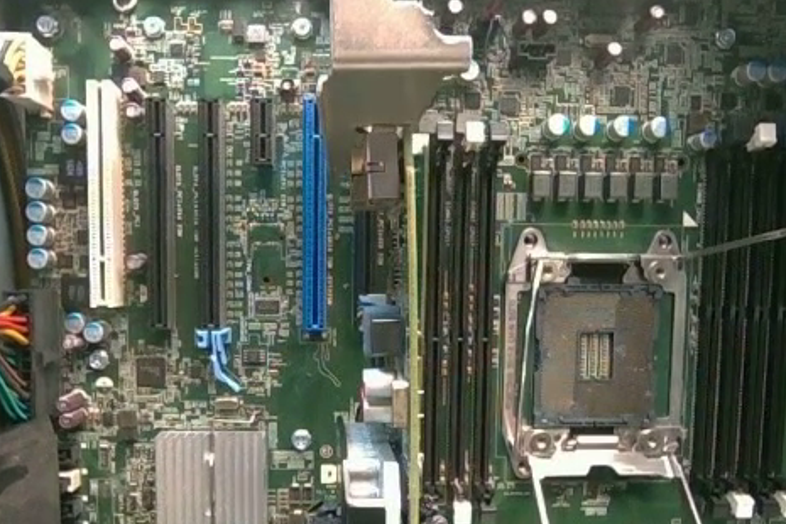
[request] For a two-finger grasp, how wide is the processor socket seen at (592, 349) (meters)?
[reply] approximately 0.050 meters
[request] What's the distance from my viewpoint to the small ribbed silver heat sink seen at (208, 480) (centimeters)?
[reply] approximately 27.1 centimeters
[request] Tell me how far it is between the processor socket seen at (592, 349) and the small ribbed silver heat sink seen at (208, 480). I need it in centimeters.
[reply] approximately 16.6 centimeters
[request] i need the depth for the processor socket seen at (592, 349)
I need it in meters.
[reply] approximately 0.274 meters
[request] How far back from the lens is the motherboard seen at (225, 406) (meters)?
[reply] approximately 0.272 meters
